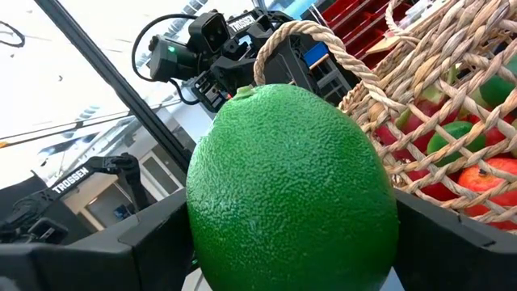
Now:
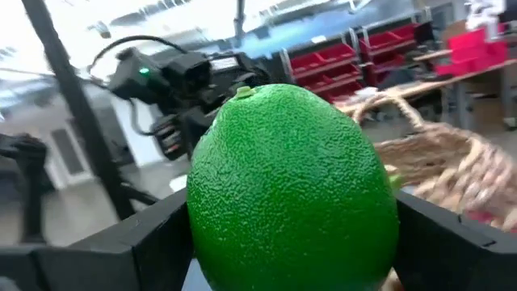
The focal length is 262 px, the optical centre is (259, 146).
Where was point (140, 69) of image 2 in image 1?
[168, 48]
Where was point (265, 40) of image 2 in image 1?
[290, 4]
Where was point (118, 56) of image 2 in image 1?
[150, 48]
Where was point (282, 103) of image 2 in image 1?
moved
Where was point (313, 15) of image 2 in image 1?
out of view
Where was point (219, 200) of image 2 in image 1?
moved
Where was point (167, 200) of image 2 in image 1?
on the gripper
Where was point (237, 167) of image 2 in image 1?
moved
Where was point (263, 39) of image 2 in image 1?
[288, 4]
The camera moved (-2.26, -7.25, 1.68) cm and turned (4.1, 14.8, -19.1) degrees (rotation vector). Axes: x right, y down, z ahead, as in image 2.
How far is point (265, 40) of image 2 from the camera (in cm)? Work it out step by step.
Match in image 1: (290, 4)
Lens distortion: small
With the camera's turn undone = (290, 4) rotated by (-4.1, -14.8, 19.1) degrees = (263, 35)
Disparity in y = 35 - 40 = -5 px, too small to triangulate
Estimated depth ≈ 441.5 cm
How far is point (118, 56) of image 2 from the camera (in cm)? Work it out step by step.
Match in image 1: (150, 48)
Lens distortion: small
With the camera's turn undone = (150, 48) rotated by (-4.1, -14.8, 19.1) degrees = (108, 12)
Disparity in y = 12 - 56 = -44 px
Pixels from centre = 12 - 146 = -134 px
Depth = (focal length × move down - pixels from centre × move ahead) / disparity = (262 × (-7.25) - (-134) × 1.68) / (-44) = (-1899.5 - (-225.12)) / (-44) = -1674.38 / (-44) = 38.1 cm
